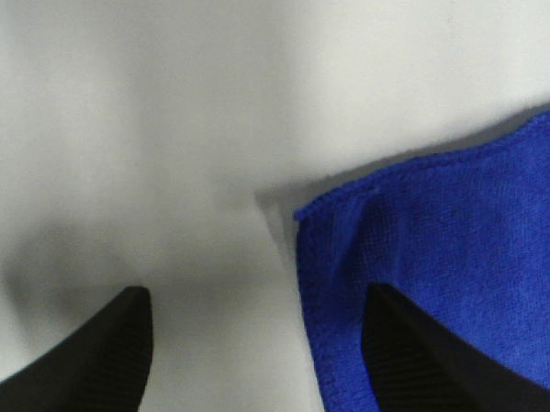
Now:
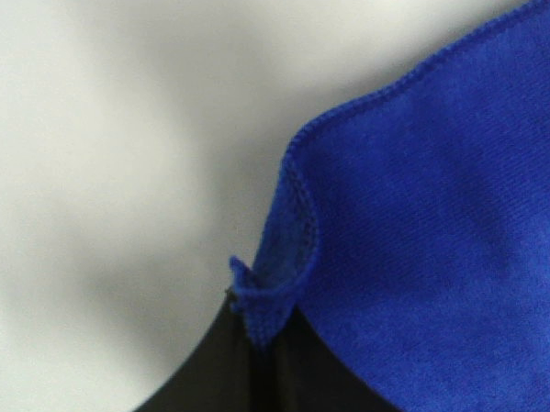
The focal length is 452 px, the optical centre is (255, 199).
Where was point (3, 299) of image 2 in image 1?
[113, 13]
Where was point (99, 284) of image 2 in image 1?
[247, 37]
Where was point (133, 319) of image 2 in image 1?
[274, 99]
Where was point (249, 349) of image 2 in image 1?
on the gripper
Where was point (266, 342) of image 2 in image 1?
on the gripper
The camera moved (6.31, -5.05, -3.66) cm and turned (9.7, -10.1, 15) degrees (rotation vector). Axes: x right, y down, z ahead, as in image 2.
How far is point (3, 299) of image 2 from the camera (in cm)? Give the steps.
Match in image 1: (113, 13)
Lens distortion: small
With the camera's turn undone = (113, 13) rotated by (-9.7, 10.1, -15) degrees = (171, 131)
Shift in x = 171 - 3 = 168 px
Pixels from centre = 171 - 255 = -84 px
Depth = (focal length · move right - pixels from centre · move ahead) / shift = (452 · 6.31 - (-84) · (-3.66)) / 168 = (2852.12 - 307.44) / 168 = 2544.68 / 168 = 15.1 cm
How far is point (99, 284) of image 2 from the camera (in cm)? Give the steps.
Match in image 1: (247, 37)
Lens distortion: small
With the camera's turn undone = (247, 37) rotated by (-9.7, 10.1, -15) degrees = (295, 115)
Shift in x = 295 - 99 = 196 px
Pixels from centre = 295 - 255 = 40 px
Depth = (focal length · move right - pixels from centre · move ahead) / shift = (452 · 6.31 - 40 · (-3.66)) / 196 = (2852.12 - (-146.4)) / 196 = 2998.52 / 196 = 15.3 cm
